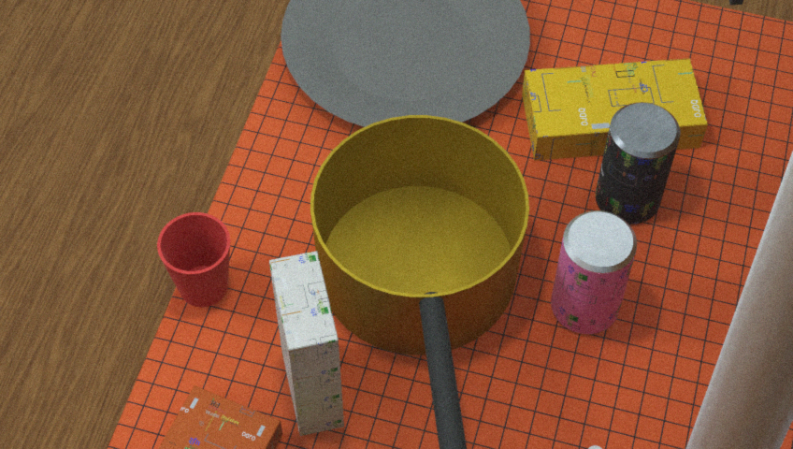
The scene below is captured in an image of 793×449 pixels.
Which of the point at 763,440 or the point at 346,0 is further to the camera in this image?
the point at 346,0

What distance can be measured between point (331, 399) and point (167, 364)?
0.182 m

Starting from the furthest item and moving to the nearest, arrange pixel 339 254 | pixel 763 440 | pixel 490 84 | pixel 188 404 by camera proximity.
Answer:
pixel 490 84, pixel 339 254, pixel 188 404, pixel 763 440

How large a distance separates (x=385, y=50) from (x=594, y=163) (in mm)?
261

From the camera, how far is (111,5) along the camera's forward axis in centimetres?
253.0

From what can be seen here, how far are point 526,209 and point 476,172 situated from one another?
0.363 feet

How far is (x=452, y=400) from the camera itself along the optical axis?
113.9 cm

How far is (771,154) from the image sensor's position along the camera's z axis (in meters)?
1.440

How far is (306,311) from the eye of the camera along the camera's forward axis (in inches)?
45.06

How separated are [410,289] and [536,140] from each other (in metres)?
0.206

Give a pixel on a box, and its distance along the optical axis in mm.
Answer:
[595, 95], 1429 mm

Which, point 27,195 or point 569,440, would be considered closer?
point 569,440

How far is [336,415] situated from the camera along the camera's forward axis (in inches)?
49.16

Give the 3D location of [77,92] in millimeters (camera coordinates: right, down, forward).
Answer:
(-557, -231, 2421)

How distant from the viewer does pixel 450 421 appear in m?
1.124

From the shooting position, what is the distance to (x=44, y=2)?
8.312ft

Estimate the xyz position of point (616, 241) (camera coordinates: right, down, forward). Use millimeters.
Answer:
(196, 15, 1238)

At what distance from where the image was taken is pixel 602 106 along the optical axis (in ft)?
4.664

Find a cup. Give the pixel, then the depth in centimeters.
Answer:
(194, 253), 134.4 centimeters
